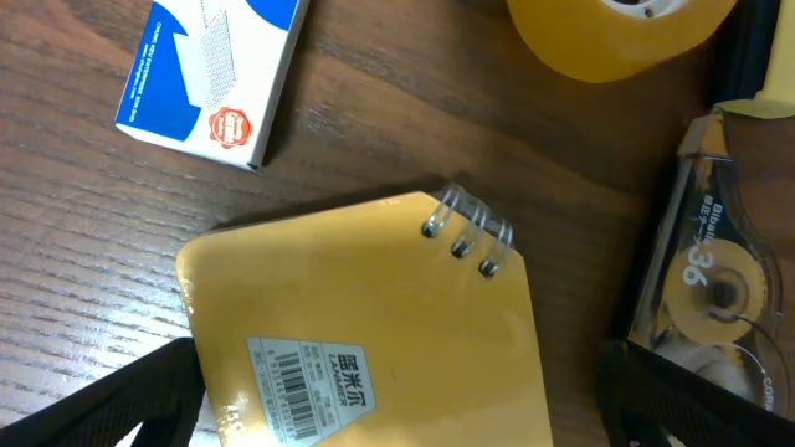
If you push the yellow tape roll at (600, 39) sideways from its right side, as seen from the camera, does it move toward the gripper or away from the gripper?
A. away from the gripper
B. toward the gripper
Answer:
B
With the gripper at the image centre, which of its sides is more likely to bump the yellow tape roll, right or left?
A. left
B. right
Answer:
B
